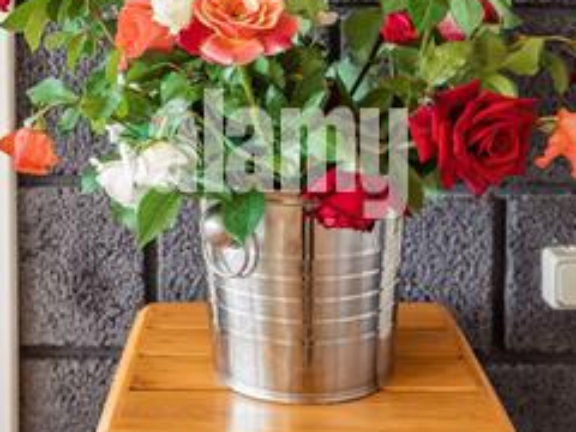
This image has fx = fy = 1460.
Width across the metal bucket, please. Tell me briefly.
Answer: About 23 cm across.
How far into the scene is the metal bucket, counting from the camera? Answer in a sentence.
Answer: It's 140 cm away.
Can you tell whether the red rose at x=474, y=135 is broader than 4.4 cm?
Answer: yes
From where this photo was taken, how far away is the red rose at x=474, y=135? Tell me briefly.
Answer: 130 cm from the camera.
